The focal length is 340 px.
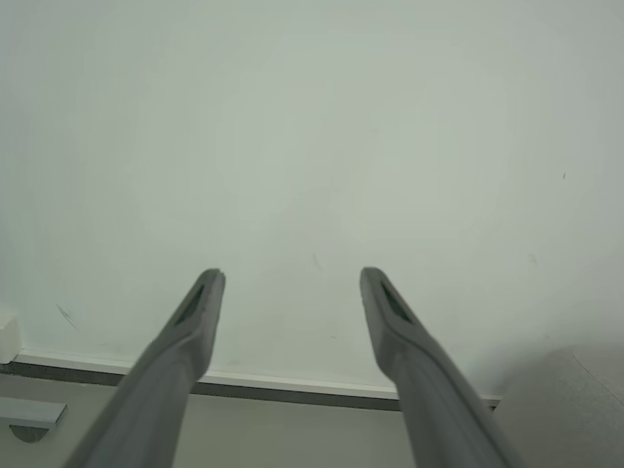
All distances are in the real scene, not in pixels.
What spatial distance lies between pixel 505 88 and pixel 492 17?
0.10m

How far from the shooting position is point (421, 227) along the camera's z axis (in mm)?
632

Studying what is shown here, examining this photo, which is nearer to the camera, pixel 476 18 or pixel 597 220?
pixel 476 18

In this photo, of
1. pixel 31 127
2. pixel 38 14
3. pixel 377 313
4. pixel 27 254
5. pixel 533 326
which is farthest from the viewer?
pixel 533 326

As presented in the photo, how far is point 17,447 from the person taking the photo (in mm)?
516

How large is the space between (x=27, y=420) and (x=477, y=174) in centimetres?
89.1

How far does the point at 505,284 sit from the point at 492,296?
3.5 cm

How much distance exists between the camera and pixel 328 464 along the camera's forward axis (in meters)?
0.64

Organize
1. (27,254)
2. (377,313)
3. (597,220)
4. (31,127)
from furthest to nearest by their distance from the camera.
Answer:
1. (597,220)
2. (27,254)
3. (31,127)
4. (377,313)

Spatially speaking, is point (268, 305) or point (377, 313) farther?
point (268, 305)

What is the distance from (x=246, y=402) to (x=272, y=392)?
63 mm

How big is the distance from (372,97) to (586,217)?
0.48 m

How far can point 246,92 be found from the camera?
1.687 ft

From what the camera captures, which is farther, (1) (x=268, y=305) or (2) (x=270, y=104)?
(1) (x=268, y=305)

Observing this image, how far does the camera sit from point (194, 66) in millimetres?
492

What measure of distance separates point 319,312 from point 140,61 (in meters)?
0.53

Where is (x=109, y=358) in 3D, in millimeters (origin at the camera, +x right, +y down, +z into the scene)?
(-434, 268, 663)

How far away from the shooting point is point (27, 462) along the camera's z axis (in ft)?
1.64

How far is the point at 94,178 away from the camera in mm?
530

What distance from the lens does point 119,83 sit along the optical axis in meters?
0.49

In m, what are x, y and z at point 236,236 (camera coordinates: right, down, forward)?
(-0.136, 0.004, 0.596)

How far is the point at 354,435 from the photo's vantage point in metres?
0.72

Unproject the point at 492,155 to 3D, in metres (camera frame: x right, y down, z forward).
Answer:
(0.307, -0.134, 0.596)
